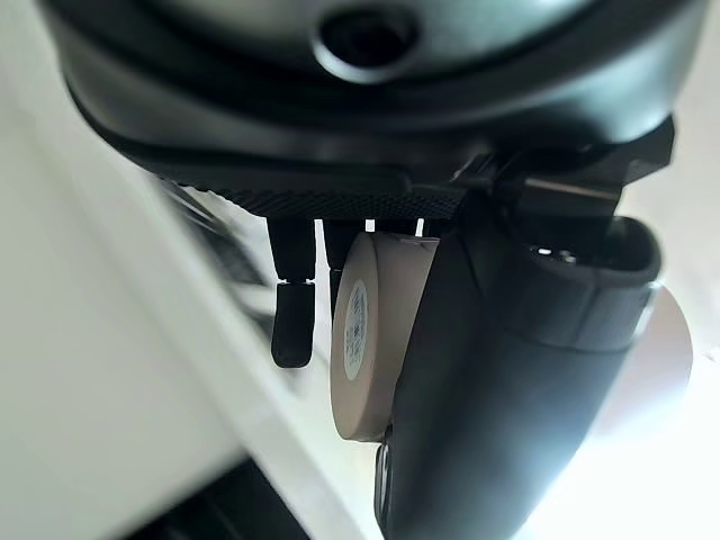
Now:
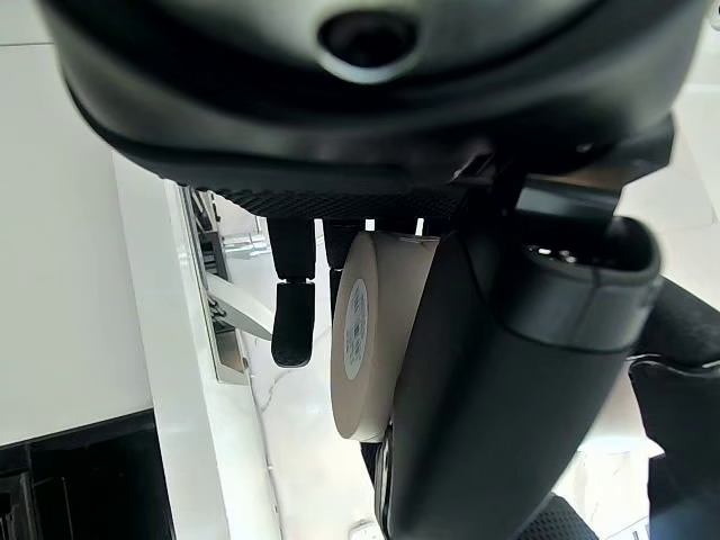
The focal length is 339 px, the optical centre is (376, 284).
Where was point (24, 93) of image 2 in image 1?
[15, 205]
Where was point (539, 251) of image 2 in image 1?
on the gripper
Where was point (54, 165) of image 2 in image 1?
[86, 269]
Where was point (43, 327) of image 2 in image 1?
[159, 412]
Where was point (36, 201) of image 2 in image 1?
[91, 308]
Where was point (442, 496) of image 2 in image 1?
on the gripper
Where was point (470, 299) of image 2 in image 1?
on the gripper
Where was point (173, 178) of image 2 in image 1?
on the gripper
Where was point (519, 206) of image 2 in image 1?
on the gripper
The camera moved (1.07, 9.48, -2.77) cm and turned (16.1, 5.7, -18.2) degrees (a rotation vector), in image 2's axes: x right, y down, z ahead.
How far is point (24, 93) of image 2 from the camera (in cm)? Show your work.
Same point in image 1: (15, 205)
Lens distortion: too large to triangulate
Depth by eye: about 33.3 cm
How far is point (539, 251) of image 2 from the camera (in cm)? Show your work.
Same point in image 1: it moves with the camera, so can't triangulate
Depth by eye: about 5.4 cm
